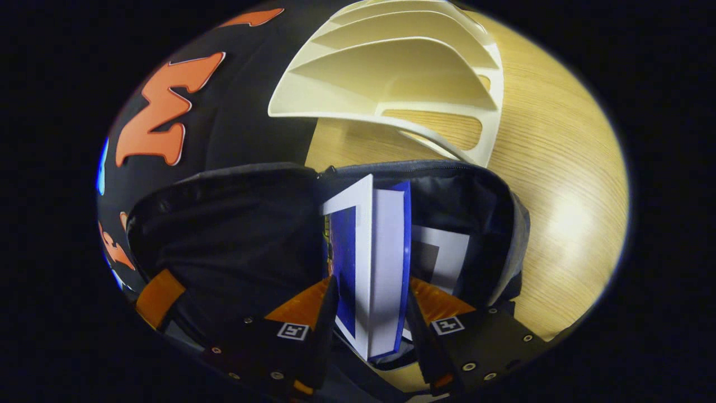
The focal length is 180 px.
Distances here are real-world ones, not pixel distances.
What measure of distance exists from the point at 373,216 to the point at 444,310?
0.070 metres

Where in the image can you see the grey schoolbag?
[235,235]

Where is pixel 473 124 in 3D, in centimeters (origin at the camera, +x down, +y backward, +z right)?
(-10.3, -14.9, 12.8)

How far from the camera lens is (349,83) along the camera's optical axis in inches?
7.64

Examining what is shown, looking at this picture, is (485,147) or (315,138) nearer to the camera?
(485,147)

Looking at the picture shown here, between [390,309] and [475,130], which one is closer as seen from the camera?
[390,309]

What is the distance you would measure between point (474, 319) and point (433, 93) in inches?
9.54

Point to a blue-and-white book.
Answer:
(369,263)

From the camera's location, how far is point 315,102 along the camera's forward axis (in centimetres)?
20.1

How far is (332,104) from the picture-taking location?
214 mm

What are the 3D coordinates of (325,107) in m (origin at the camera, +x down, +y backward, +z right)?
(-0.154, -0.211, -0.045)

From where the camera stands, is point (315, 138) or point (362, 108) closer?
point (362, 108)

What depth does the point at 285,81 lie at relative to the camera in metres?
0.171

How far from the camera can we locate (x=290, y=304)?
8.5cm

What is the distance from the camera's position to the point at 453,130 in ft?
0.558

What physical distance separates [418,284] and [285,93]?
277 mm

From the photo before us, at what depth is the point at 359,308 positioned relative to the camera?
9.6 centimetres

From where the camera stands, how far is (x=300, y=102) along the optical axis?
19.1 cm

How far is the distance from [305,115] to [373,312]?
16.1cm
